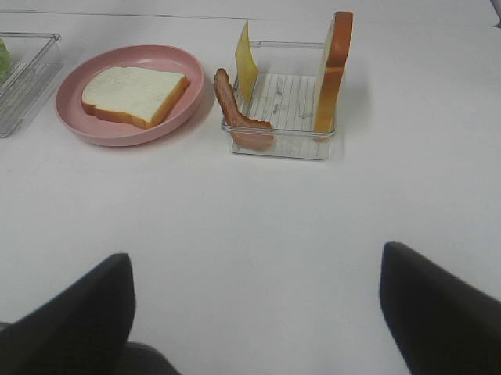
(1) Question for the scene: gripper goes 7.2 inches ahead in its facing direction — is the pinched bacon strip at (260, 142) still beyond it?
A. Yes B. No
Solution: A
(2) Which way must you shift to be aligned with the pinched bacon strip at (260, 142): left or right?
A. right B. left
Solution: A
